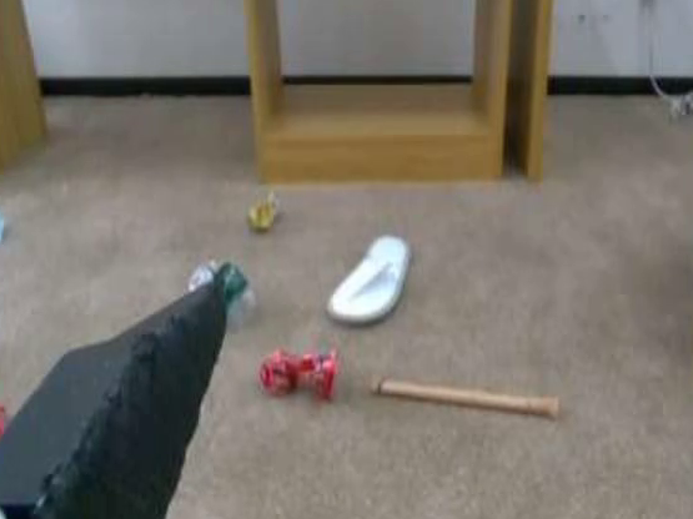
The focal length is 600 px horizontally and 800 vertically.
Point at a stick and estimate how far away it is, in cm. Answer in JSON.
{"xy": [466, 397], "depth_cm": 84.9}
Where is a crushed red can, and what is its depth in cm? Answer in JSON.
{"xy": [297, 371], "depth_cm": 84.7}
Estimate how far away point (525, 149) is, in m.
1.470
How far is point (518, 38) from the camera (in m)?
1.448
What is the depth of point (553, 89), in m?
2.033
